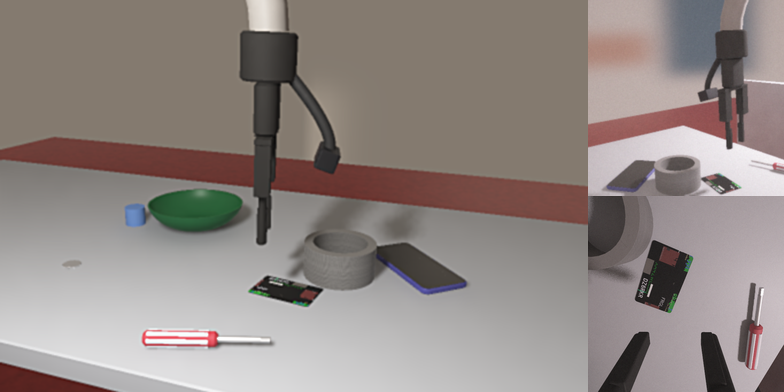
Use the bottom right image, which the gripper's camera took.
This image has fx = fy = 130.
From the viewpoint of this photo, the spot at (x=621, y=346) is 8.4 inches away.
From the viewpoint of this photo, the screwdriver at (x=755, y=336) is 7.4 inches away.
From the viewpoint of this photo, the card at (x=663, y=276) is 6.9 inches away.
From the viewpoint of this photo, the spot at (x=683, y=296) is 7.3 inches away.
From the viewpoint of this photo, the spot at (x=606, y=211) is 5.9 inches away.
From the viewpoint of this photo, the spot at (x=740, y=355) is 8.7 inches away.
